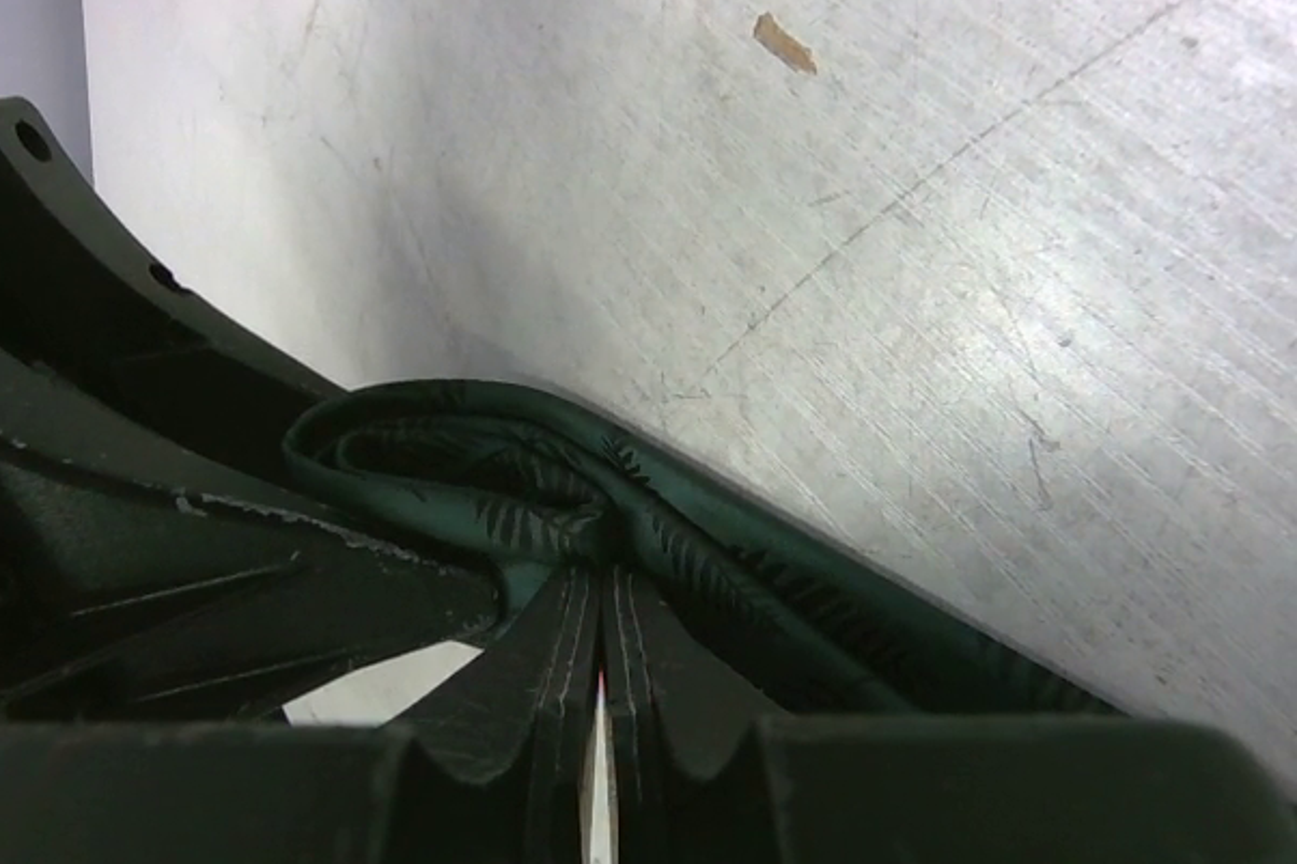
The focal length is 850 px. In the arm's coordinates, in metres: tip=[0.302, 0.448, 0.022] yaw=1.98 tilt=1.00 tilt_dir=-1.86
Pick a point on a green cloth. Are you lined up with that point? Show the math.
Green cloth: pixel (509, 475)
Where the gripper would land if lowered vertically: (590, 572)
Gap right in the picture ≈ -0.025 m
Gap up in the picture ≈ 0.012 m
Picture right, in the arm's axes = (cos(yaw), sin(yaw)) = (cos(1.98), sin(1.98)) = (-0.398, 0.917)
Picture up, in the arm's axes = (-sin(yaw), cos(yaw)) = (-0.917, -0.398)
Move = gap right * picture right + gap up * picture up = -0.025 * (-0.398, 0.917) + 0.012 * (-0.917, -0.398) = (-0.001, -0.028) m
Target = tip + move = (0.302, 0.448) + (-0.001, -0.028) = (0.301, 0.420) m
Distance to move = sqrt((-0.001)^2 + (-0.028)^2) = 0.028 m
Lined up (within 0.02 m)? 0.028 >= 0.02, so no
